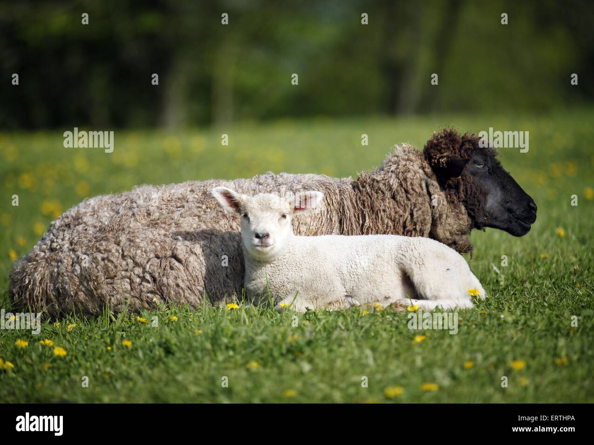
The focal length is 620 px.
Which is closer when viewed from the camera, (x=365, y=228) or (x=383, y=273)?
(x=383, y=273)

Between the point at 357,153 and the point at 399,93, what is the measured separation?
48.8 feet

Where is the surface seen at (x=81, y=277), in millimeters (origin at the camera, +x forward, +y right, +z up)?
(5838, -2025, -518)

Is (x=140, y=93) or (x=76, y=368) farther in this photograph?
(x=140, y=93)

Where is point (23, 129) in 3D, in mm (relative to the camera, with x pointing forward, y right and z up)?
(33025, -14501, 4961)

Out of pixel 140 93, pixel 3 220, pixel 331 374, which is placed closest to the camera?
pixel 331 374

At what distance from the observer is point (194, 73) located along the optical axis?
3714 centimetres

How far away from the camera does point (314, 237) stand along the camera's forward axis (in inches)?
227

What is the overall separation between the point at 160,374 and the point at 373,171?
3.32 meters

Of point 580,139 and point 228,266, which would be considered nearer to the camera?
point 228,266

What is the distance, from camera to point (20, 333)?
5.70 meters

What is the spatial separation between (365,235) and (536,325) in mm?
1650

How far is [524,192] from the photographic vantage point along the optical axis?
6.22m

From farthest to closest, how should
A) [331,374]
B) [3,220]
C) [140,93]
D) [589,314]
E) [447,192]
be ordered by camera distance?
[140,93]
[3,220]
[447,192]
[589,314]
[331,374]

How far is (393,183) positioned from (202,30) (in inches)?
917

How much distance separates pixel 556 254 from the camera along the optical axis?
724 centimetres

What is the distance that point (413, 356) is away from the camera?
4401mm

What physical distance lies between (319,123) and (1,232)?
15426mm

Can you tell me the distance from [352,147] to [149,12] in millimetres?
12627

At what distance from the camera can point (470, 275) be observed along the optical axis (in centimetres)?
553

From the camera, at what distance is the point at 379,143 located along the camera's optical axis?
17.2 metres

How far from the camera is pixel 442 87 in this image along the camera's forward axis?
4046cm

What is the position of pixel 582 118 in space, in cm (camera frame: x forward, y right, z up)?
(1993, 913, 333)
